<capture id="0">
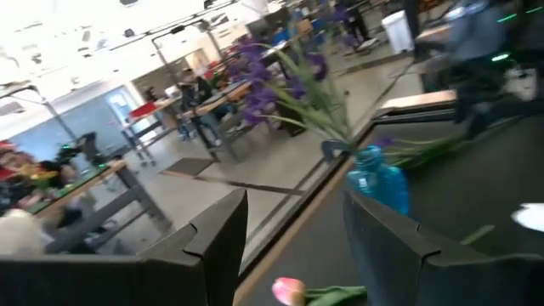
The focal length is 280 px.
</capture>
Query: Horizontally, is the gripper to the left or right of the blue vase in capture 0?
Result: Left.
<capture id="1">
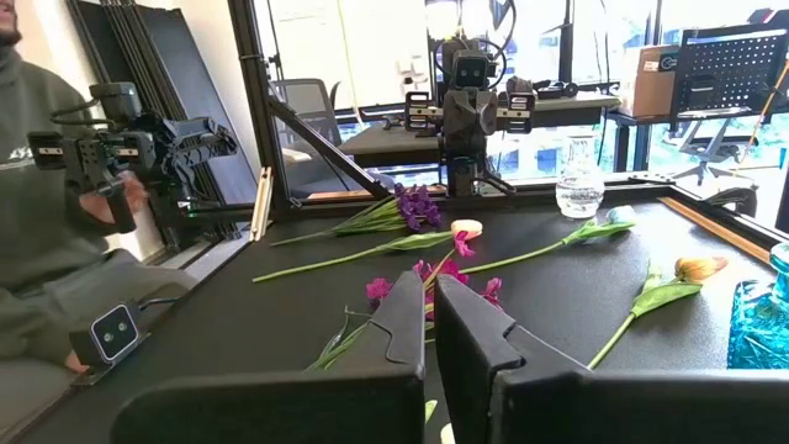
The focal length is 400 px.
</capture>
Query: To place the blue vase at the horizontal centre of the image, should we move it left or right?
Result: Left.
